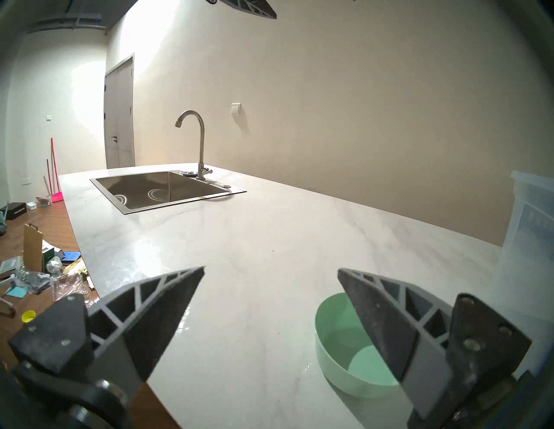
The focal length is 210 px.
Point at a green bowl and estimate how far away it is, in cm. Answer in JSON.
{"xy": [351, 362], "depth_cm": 20.1}
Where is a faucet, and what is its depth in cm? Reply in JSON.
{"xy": [185, 114], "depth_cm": 76.9}
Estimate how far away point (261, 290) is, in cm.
30.5
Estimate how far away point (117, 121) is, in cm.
278.1
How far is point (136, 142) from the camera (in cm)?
250.3
